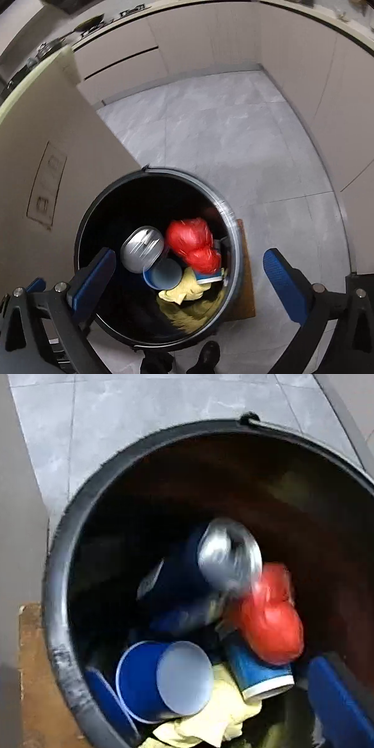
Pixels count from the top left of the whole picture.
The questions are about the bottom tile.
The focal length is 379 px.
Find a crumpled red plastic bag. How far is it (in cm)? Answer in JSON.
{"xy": [274, 614], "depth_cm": 29.3}
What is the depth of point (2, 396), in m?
0.54
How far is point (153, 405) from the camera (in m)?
1.18
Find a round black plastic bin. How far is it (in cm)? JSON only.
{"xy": [60, 595], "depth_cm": 18.0}
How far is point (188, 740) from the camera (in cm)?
30.7
